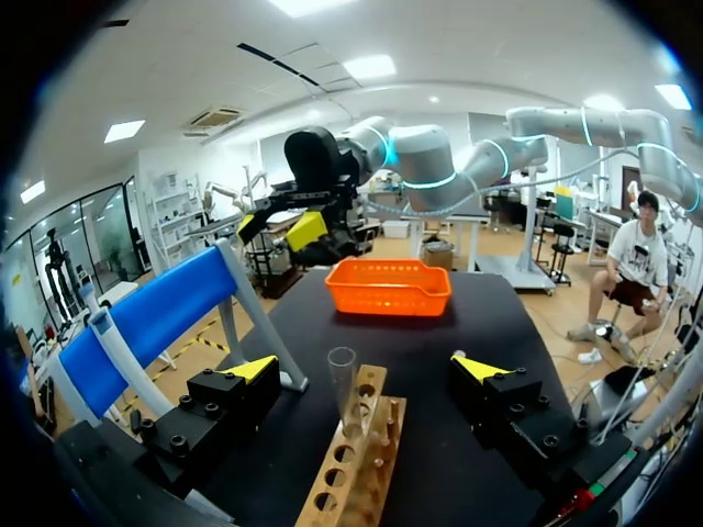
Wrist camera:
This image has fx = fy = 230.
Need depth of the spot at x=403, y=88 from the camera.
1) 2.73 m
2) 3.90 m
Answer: 1
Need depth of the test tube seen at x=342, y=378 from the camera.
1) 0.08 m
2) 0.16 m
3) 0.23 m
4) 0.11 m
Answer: 2
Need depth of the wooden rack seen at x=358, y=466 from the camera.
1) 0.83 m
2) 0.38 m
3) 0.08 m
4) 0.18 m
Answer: 4
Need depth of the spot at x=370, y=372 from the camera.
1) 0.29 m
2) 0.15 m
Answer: 1
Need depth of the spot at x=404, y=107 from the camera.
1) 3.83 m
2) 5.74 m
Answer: 1
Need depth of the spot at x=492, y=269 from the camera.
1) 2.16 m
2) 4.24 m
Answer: 1
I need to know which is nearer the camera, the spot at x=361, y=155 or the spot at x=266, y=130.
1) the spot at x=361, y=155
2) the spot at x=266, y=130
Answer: 1
